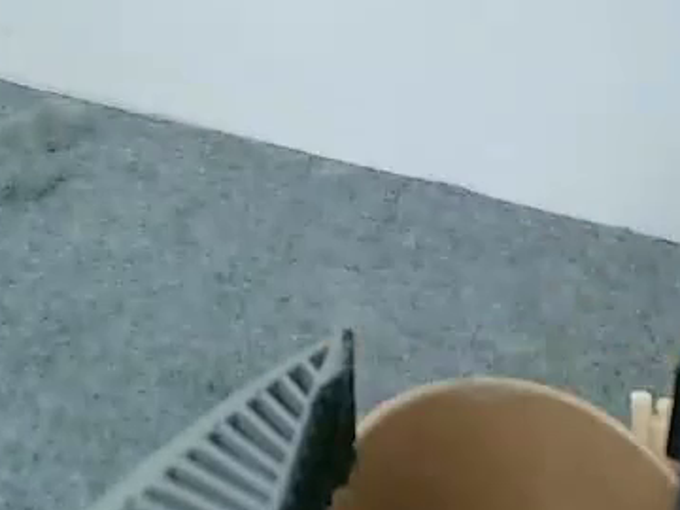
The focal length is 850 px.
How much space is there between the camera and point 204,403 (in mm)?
381

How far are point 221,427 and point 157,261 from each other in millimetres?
341

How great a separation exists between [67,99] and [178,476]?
476 millimetres

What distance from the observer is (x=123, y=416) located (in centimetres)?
37.3

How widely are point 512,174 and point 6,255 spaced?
278 mm

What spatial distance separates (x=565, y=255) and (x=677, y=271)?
0.224 feet

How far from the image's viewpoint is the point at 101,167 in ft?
1.602

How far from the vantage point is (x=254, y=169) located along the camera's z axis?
50.7 cm

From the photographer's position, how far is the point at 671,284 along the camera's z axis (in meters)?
0.480

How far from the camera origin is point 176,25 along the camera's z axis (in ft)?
1.677

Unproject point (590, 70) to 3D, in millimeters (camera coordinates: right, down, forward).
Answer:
(135, -100, 448)

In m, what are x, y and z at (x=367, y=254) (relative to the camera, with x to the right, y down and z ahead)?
(0.015, -0.001, 0.461)

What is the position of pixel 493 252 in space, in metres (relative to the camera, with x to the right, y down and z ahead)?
(0.087, -0.001, 0.477)

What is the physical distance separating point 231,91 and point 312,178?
0.079 metres

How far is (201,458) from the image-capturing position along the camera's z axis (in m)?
0.102

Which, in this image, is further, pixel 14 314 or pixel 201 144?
pixel 201 144

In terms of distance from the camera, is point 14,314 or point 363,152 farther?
point 363,152

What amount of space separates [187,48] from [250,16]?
50mm

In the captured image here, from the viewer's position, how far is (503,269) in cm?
46.9

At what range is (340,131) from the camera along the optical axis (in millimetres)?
519
